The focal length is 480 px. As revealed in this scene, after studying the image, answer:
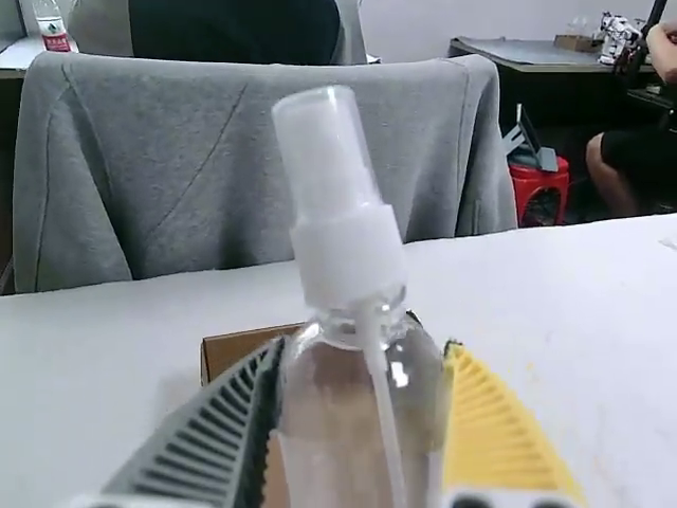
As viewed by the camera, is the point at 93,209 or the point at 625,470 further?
the point at 93,209

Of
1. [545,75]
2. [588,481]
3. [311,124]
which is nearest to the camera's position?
[311,124]

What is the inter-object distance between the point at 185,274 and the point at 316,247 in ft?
1.401

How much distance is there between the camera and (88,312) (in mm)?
443

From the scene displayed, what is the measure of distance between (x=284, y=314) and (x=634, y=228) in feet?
1.442

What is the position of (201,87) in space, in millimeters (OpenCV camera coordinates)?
(-130, -160, 451)

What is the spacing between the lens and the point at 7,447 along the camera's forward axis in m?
0.317

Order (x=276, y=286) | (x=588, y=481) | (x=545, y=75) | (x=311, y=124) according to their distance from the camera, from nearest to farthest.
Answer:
(x=311, y=124) < (x=588, y=481) < (x=276, y=286) < (x=545, y=75)

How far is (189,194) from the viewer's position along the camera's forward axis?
49.9 centimetres

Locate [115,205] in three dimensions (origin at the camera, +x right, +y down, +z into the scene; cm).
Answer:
(-23.2, -5.4, 49.8)

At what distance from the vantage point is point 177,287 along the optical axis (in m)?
0.477

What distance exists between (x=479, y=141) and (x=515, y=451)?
0.534 metres

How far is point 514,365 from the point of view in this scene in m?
0.398

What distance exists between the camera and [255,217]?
527 millimetres

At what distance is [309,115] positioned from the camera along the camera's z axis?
0.311ft

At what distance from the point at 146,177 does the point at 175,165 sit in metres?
0.031

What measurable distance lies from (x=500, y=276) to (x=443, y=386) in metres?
0.422

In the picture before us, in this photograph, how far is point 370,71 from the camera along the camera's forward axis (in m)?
0.480

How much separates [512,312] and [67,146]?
1.470 ft

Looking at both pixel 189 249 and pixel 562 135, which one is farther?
pixel 562 135

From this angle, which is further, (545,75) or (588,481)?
(545,75)

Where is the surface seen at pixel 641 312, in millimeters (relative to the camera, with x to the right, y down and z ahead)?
(283, 52, 449)

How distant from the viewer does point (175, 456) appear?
0.086m
